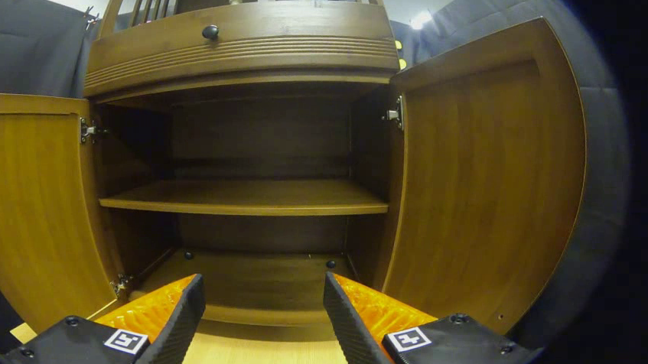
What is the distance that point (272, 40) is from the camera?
0.994 ft

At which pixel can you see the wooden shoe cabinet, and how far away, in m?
(240, 51), 0.301 m

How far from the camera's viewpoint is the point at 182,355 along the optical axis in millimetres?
74

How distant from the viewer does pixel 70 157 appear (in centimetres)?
25.3

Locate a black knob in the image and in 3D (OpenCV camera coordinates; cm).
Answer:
[210, 31], at (-15.4, -25.9, 27.3)

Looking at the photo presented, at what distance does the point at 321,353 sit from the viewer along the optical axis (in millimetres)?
440

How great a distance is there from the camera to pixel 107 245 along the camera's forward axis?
358mm

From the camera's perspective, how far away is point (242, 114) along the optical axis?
0.671 meters

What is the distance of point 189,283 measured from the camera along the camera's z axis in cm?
11.9

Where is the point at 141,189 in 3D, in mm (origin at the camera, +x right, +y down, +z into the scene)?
(-426, 23, 463)

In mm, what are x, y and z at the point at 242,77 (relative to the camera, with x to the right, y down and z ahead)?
(-113, -178, 319)

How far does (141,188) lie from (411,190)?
1.889 ft

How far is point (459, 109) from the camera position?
8.42 inches

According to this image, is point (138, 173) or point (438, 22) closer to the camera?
point (138, 173)

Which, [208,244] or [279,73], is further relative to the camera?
[208,244]

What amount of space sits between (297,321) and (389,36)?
650 mm

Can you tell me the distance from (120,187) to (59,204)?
19.2 centimetres

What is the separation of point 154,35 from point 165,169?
0.489 meters
